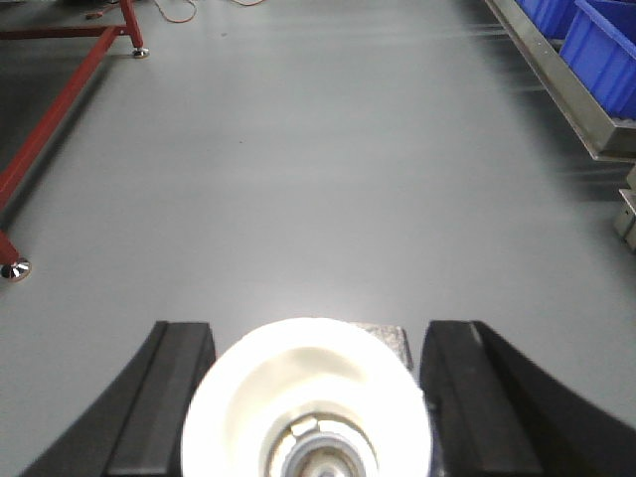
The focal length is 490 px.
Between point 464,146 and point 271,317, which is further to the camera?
point 464,146

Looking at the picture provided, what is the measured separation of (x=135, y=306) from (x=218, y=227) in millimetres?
357

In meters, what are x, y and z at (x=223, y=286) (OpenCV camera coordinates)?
(-0.277, 0.188, 1.504)

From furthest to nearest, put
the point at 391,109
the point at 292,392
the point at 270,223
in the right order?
1. the point at 391,109
2. the point at 270,223
3. the point at 292,392

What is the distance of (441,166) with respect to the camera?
1.82 m

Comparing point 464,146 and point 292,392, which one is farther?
point 464,146

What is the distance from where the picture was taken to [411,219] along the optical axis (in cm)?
164.2

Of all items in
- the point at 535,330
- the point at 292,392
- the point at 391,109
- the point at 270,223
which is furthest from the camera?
the point at 391,109

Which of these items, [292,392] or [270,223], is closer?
[292,392]

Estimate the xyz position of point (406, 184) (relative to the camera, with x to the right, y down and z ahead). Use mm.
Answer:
(306, -131, 1763)

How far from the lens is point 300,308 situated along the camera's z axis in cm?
142.9

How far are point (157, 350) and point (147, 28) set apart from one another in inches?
116.72

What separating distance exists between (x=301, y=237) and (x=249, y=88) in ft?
3.08

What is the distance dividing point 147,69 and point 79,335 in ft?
4.80

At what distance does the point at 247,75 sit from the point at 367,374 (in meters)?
2.34

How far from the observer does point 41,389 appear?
1.32 metres

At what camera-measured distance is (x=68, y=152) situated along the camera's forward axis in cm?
203.2

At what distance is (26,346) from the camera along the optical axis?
1417 millimetres

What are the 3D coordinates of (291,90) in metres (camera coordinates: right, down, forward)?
(-0.113, -0.572, 2.233)

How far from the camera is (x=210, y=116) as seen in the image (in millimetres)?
2130

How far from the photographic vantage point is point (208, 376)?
0.393 ft

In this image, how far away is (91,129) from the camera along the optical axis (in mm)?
2130

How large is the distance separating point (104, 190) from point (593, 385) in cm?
161.2
